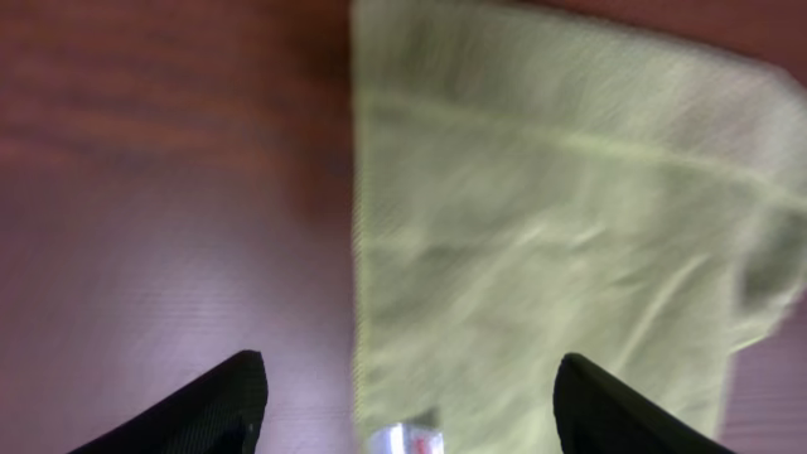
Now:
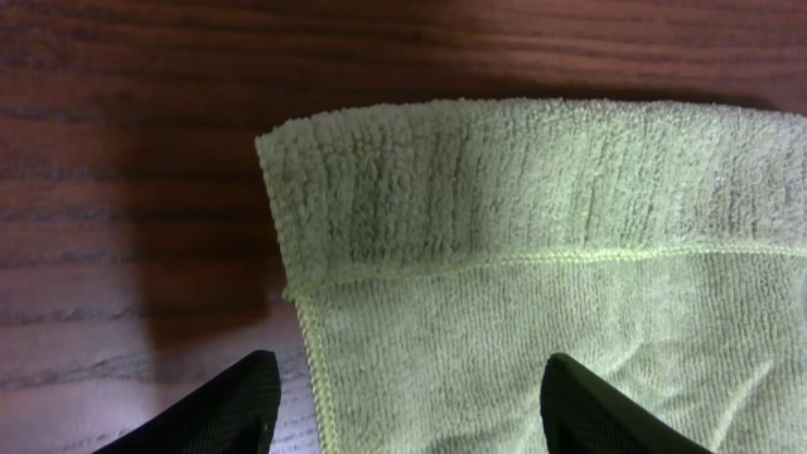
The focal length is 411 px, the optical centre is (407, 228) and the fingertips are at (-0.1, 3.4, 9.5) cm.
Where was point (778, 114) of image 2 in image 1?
[744, 62]
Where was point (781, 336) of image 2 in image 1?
[715, 238]
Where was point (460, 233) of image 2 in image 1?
[476, 92]
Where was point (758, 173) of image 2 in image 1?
[718, 109]
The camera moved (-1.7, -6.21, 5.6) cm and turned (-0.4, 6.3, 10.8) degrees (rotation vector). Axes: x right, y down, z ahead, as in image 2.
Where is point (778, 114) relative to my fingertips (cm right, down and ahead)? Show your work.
In image 1: (744, 62)
Lens distortion: small
With the camera's turn undone = (744, 62) rotated by (0.4, -6.3, -10.8) degrees = (642, 19)
Shift in x = 642 − 778 = -136 px
Pixels from centre = 642 − 407 = 235 px
Depth = (focal length × move right − pixels from centre × move ahead) / shift = (411 × (-1.7) − 235 × 5.6) / (-136) = (-698.7 − 1316) / (-136) = -2014.7 / (-136) = 14.8 cm
Right of the camera ≈ 13.6 cm
Down from the camera ≈ -4.2 cm
From the fingertips = (right, down, depth) − fingertips = (13.6, -4.2, 14.8) − (-0.1, 3.4, 9.5) = (13.7, -7.6, 5.3) cm
If I closed now, would that point be between the fingertips? no
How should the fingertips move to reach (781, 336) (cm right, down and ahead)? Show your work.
In image 1: (715, 238)
Lens distortion: small
With the camera's turn undone = (715, 238) rotated by (0.4, -6.3, -10.8) degrees = (646, 185)
Shift in y = 185 − 336 = -151 px
Pixels from centre = 185 − 228 = -43 px
Depth = (focal length × move down − pixels from centre × move ahead) / shift = (411 × (-6.21) − (-43) × 5.6) / (-151) = (-2552.31 − (-240.8)) / (-151) = -2311.51 / (-151) = 15.3 cm
Right of the camera ≈ 14.1 cm
Down from the camera ≈ 4.1 cm
From the fingertips = (right, down, depth) − fingertips = (14.1, 4.1, 15.3) − (-0.1, 3.4, 9.5) = (14.2, 0.7, 5.8) cm
If I closed now, would that point be between the fingertips? no
